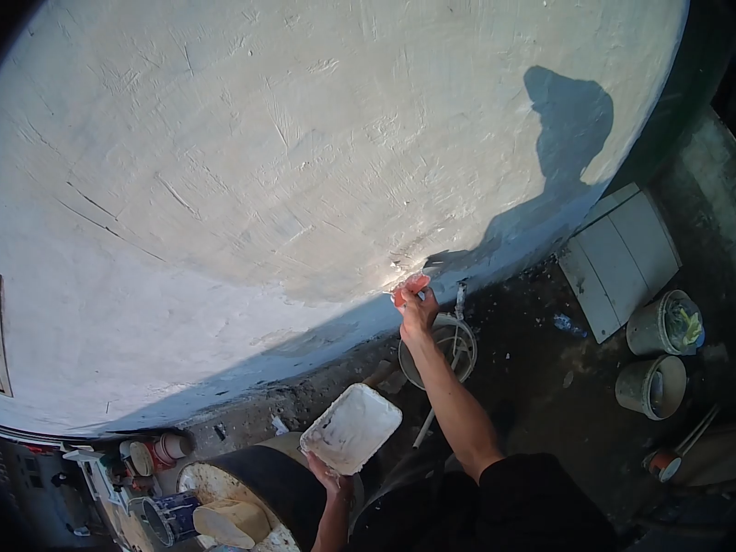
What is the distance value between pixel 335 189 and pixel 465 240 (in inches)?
15.78

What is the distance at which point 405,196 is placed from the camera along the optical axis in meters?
0.382

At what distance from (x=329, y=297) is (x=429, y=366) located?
10.42 inches

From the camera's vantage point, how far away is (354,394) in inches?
20.00

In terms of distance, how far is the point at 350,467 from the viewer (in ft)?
1.466

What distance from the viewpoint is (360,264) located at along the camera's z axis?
20.69 inches

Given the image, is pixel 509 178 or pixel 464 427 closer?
pixel 464 427

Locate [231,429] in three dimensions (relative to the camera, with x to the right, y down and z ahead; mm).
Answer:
(-1007, 1110, 1658)

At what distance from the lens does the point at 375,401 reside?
503mm

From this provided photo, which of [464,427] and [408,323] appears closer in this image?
[464,427]

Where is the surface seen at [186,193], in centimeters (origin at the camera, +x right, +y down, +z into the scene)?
(-17.6, -7.9, 22.3)

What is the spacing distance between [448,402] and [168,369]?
2.329 feet

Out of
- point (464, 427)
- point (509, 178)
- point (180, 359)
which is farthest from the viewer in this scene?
point (180, 359)

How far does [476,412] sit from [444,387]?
7.2 cm

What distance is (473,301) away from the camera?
1.435 meters

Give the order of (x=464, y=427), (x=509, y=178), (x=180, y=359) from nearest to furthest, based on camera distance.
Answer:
(x=464, y=427) < (x=509, y=178) < (x=180, y=359)

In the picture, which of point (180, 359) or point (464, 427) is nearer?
point (464, 427)

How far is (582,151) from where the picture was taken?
441 mm

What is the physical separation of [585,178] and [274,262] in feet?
2.610

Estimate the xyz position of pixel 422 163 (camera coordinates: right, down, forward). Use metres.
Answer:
(0.067, -0.142, 0.332)

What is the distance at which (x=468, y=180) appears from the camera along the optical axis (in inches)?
15.92

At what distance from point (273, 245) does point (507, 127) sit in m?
0.364

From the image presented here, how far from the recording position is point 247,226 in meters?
0.307
